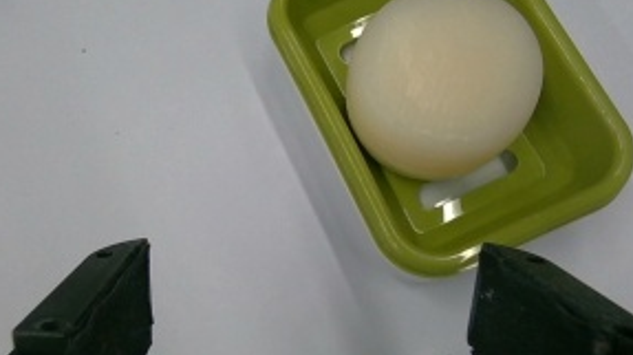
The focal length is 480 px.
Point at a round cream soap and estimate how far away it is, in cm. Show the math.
Pixel: (442, 82)
Endpoints: (376, 160), (517, 11)
Size in the image = √((517 − 376)² + (160 − 11)²) = 205 px
Real size ≈ 6.7 cm
Depth = focal length × real size / size in the image = 480 × 6.7 / 205 = 15.7 cm
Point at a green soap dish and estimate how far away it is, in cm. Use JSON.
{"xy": [587, 135], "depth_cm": 16.8}
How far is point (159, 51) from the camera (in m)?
0.218
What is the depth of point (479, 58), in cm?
15.6
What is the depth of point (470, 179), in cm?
18.8
